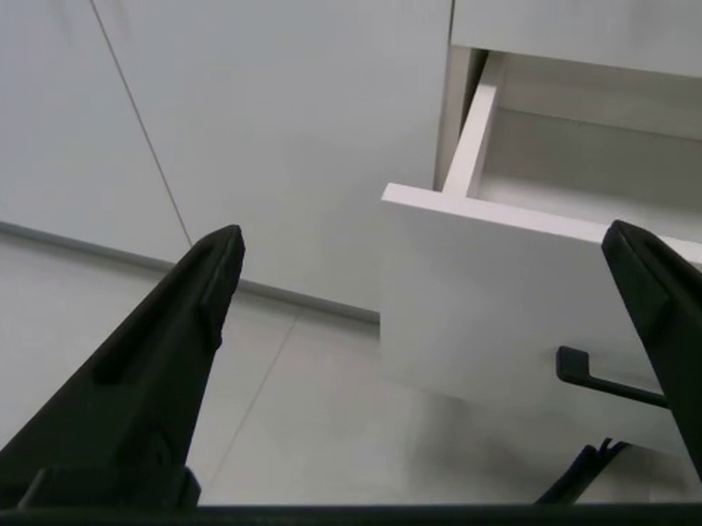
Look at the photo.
[request] Can you see whether the spot at column 361, row 154 or the open white drawer at column 514, row 292 is farther from the camera?
[reply] The spot at column 361, row 154 is more distant.
[request] Guess how far the spot at column 72, row 224 is from the lens. Report lengths in cm.
[reply] It's roughly 89.1cm from the lens.
[request] Which is closest to the camera between the spot at column 429, row 287 and the spot at column 62, row 85?
[reply] I'd say the spot at column 429, row 287.
[request] Say the depth of the spot at column 195, row 110. Report lengths in cm.
[reply] The depth is 59.1cm.
[request] What distance separates the spot at column 3, row 85 from the camera? Report lengths in cm.
[reply] Around 67.9cm.
[request] How far does the spot at column 73, row 254 lie from the point of view of this shot? Report lengths in cm.
[reply] Close to 103.4cm.
[request] Length of the straight line joining the spot at column 62, row 85 and the spot at column 361, row 154? Report lengths in cm.
[reply] About 40.5cm, straight-line.
